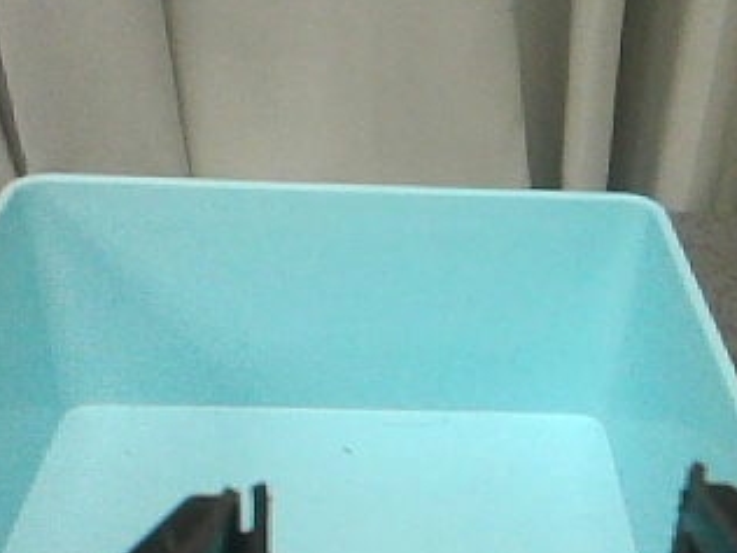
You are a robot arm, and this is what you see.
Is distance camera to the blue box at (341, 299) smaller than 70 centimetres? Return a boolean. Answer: true
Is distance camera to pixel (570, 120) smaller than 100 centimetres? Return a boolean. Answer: true
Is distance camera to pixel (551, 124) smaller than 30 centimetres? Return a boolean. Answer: false
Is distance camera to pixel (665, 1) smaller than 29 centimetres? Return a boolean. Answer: false
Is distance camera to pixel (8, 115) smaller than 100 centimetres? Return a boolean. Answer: true
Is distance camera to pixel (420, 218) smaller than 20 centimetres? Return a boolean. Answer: false
